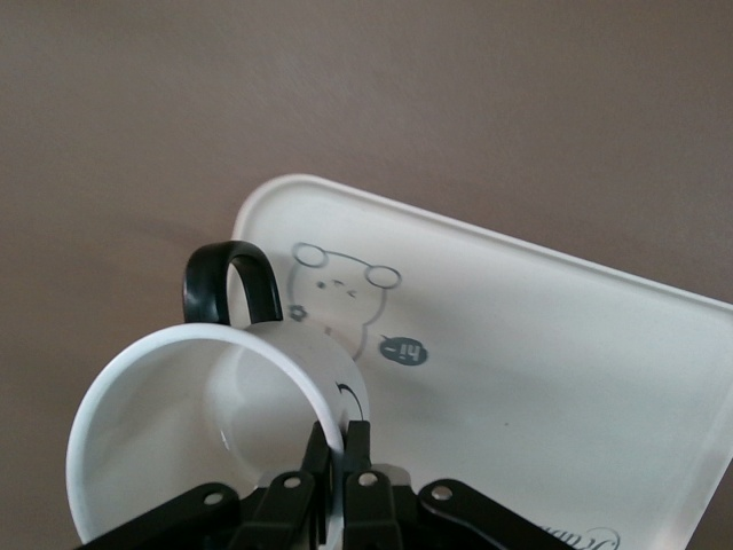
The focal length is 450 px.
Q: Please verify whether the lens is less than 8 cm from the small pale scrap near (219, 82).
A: There isn't a small pale scrap in this view.
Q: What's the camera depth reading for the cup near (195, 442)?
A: About 19.1 cm.
